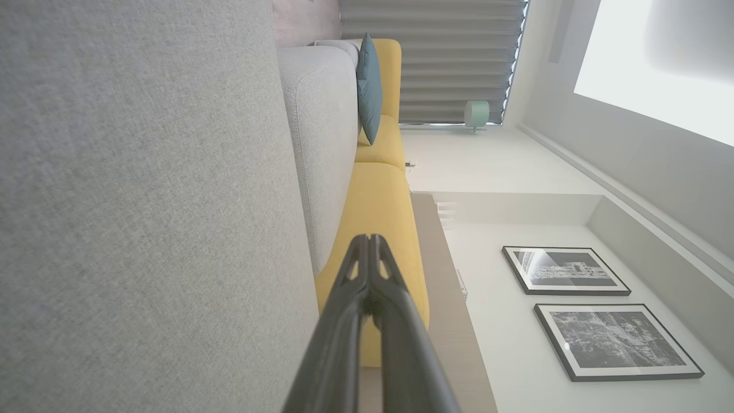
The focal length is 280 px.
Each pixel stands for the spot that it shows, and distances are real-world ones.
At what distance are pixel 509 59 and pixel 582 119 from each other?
124.7 centimetres

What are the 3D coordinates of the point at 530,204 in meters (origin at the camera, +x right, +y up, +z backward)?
(1.245, 0.111, -2.115)

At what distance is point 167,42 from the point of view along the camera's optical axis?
0.161 metres

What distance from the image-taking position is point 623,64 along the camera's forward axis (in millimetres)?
2065

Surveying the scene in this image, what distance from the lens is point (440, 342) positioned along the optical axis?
1.042 meters

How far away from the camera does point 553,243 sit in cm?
200.3

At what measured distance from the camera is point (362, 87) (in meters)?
1.551

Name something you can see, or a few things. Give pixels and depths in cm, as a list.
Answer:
- teal pillow (370, 86): 160.8 cm

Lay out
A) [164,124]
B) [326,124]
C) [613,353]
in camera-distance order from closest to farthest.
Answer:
[164,124] → [326,124] → [613,353]

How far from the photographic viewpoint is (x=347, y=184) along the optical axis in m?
1.169

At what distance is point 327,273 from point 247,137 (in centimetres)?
66.0

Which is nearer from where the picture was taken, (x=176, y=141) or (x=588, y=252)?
(x=176, y=141)

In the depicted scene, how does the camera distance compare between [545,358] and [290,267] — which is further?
[545,358]

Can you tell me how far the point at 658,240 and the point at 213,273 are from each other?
91.34 inches

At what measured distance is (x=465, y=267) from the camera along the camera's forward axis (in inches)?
71.03

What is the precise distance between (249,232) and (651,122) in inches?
109.40

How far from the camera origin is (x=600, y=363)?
1216 millimetres

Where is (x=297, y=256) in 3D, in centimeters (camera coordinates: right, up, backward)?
(-10.3, -5.6, -41.5)
